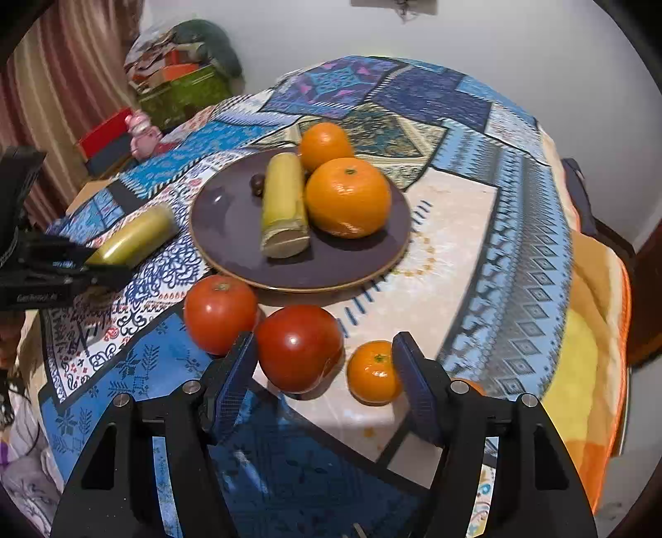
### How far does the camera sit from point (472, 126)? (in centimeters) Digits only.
30.8

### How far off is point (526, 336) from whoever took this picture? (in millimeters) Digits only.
131

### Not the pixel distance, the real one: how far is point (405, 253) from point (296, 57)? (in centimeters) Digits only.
146.5

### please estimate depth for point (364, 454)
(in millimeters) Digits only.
113

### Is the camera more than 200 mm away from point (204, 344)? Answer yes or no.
no

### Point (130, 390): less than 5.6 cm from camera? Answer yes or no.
no

